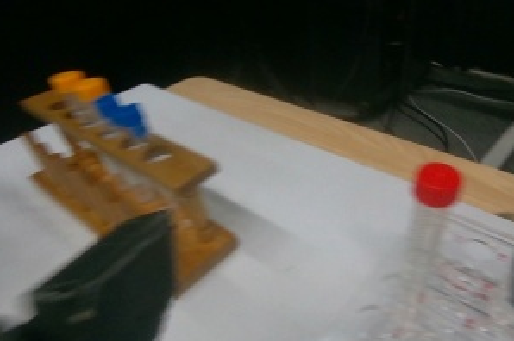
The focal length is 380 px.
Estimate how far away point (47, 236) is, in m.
0.34
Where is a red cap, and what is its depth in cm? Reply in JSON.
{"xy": [437, 178], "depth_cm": 16.4}
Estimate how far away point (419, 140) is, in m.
1.56
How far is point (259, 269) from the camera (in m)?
0.29
